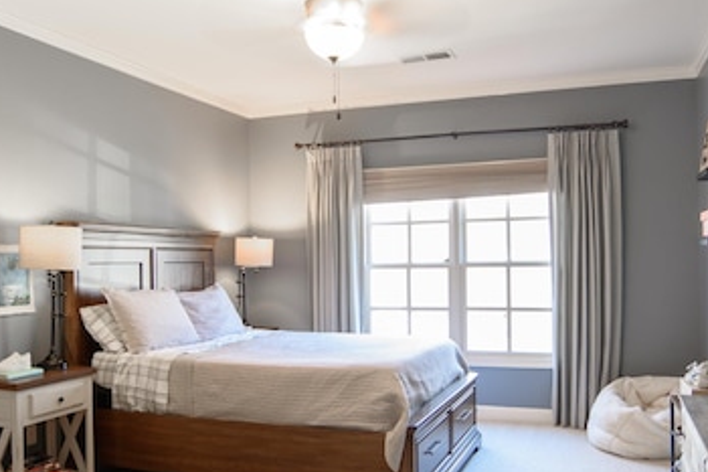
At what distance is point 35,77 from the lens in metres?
4.11

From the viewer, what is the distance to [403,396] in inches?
137

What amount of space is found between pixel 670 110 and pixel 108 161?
12.8ft

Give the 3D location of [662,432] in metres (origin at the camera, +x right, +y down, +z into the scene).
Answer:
(1.87, 1.19, 4.32)

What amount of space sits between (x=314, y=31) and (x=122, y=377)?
7.06 ft

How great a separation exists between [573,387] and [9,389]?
12.3 feet

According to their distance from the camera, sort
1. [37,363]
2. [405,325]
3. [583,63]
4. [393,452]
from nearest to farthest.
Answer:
[393,452] → [37,363] → [583,63] → [405,325]

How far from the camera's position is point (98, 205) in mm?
4546

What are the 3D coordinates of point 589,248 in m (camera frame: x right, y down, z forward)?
(1.72, 0.09, 5.23)

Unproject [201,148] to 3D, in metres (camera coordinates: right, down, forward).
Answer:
(-1.20, -0.68, 5.69)

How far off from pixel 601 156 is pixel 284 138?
2.63 m

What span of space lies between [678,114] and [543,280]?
1539mm

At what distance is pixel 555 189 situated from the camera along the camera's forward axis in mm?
5352

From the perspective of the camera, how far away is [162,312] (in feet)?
14.4

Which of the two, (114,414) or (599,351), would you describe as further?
(599,351)

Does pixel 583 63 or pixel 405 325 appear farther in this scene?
pixel 405 325

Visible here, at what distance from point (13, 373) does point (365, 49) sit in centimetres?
278

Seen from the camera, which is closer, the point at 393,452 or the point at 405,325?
the point at 393,452

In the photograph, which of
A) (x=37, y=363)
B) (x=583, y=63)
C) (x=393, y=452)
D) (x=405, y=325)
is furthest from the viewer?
(x=405, y=325)

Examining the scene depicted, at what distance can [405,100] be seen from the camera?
5.84 meters

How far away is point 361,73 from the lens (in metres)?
5.23

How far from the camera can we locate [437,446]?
12.5 ft

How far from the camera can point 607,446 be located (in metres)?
4.52
